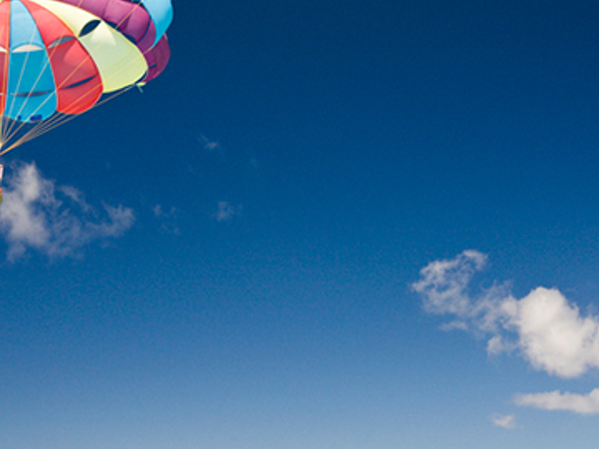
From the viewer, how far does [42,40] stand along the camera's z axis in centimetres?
1862

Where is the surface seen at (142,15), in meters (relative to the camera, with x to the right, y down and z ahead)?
(-4.06, -5.41, 19.28)

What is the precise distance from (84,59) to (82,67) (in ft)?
0.85

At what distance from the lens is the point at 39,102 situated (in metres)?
20.6

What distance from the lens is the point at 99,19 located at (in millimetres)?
18747

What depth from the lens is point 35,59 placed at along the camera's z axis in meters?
19.1

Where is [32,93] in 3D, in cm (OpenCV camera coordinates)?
(-728, -358, 2051)

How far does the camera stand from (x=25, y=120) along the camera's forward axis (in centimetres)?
2033

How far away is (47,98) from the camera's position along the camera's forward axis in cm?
2045

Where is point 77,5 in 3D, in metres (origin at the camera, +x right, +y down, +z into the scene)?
(-5.57, -5.50, 18.78)

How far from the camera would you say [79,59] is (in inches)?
756

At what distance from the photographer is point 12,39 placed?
1849 centimetres

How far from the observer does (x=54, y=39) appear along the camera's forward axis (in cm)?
1858
